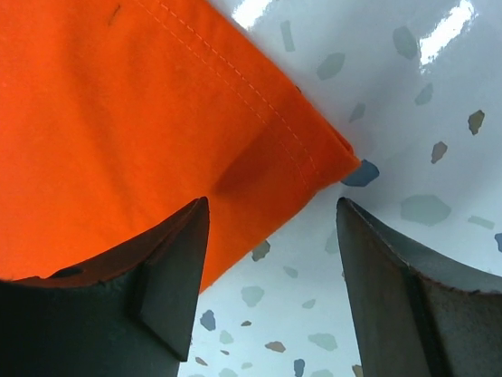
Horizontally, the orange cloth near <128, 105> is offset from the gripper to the left.
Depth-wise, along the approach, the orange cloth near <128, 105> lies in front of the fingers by 0.031 metres.
